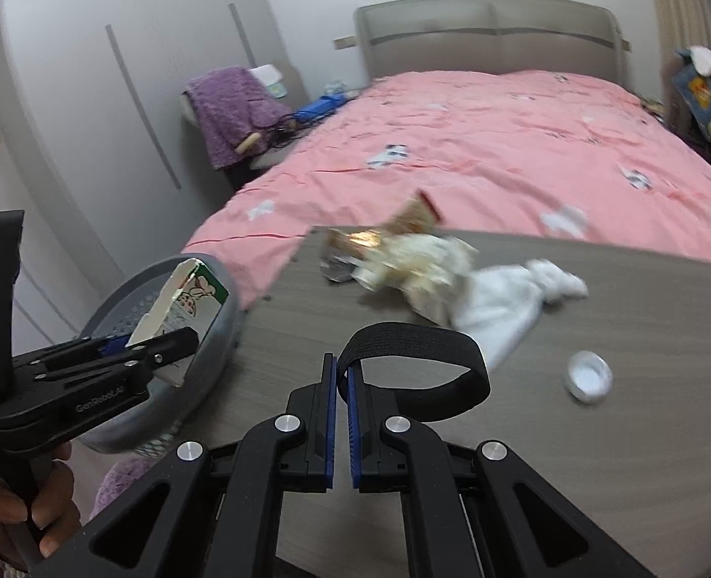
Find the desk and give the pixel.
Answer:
[594,478]

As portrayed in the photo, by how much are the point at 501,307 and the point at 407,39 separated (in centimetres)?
214.1

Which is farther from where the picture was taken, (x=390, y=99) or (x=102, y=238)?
(x=390, y=99)

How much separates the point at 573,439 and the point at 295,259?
0.31 m

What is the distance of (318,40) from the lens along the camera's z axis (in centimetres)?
186.2

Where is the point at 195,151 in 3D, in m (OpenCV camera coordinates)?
(-0.831, -0.721, 1.358)

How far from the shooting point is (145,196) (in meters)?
1.14

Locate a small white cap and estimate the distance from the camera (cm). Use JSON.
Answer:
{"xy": [589, 376], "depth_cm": 15.6}

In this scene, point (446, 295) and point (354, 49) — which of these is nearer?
point (446, 295)

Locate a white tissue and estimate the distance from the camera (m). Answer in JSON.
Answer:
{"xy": [518, 295], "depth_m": 0.214}

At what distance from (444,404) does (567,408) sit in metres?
0.10

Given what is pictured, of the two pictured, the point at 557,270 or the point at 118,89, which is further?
the point at 118,89

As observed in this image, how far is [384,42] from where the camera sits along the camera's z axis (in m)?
1.62

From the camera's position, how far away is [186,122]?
126.6 cm

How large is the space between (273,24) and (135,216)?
1.94 meters

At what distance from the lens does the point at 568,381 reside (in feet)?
0.54

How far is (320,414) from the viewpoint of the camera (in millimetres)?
88

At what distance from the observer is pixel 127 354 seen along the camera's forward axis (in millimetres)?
131

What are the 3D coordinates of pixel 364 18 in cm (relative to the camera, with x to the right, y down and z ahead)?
(8.7, -185.5, 153.7)

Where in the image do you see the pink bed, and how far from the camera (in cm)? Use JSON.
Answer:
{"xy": [492, 148], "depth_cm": 57.6}

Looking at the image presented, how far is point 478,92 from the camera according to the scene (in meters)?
1.09
